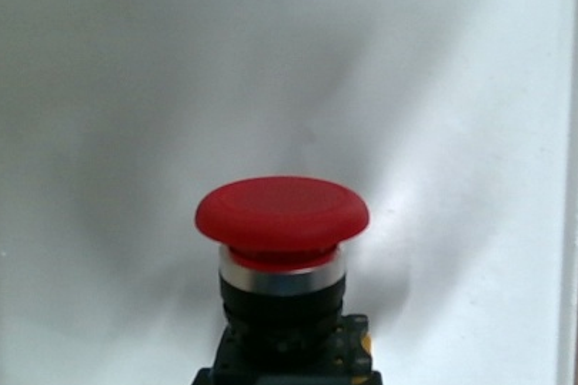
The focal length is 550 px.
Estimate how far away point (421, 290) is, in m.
0.197
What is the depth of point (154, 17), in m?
0.181
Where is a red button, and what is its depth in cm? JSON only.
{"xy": [279, 223], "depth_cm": 12.6}
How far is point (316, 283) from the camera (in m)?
0.130
